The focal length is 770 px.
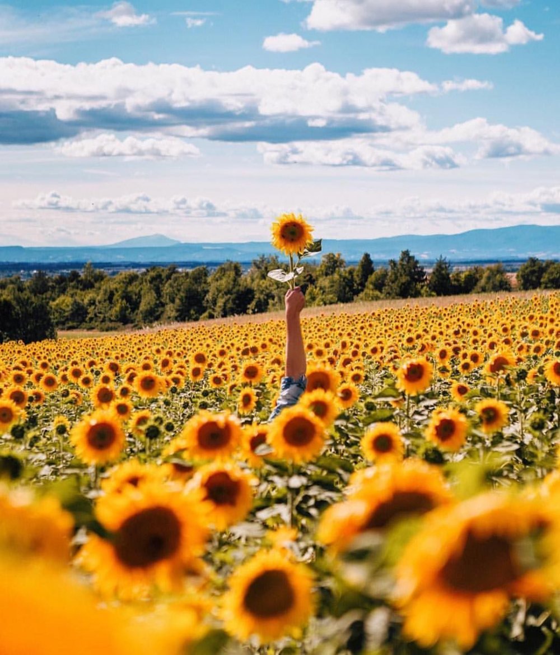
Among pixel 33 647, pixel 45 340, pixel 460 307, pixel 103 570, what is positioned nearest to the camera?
pixel 33 647

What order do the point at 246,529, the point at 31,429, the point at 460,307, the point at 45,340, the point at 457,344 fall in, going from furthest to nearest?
the point at 45,340, the point at 460,307, the point at 457,344, the point at 31,429, the point at 246,529

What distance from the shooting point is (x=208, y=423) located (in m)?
3.85

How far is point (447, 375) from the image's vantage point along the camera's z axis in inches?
372

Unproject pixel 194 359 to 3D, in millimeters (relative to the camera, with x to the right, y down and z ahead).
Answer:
(-1430, 531, 12797)

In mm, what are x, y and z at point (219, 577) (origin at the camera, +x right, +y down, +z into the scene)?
(-219, 911, 2805)

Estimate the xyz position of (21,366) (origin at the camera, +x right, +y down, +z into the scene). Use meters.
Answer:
(-4.60, 0.70, 13.66)

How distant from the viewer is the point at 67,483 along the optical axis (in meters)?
2.08

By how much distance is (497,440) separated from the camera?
16.3ft

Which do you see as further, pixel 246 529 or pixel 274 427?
pixel 274 427

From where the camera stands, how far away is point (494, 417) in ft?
17.9

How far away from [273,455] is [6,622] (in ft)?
9.49

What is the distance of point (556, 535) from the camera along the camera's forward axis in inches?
57.1

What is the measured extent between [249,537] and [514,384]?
451cm

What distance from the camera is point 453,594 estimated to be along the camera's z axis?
1.55 metres

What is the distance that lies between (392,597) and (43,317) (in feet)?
221

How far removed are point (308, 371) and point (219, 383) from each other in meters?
4.00

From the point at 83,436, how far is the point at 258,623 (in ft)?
8.74

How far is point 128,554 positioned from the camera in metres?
2.29

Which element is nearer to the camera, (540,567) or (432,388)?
(540,567)

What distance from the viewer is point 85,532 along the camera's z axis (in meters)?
2.52

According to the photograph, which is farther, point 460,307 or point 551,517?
point 460,307

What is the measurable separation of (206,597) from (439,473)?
0.91 meters
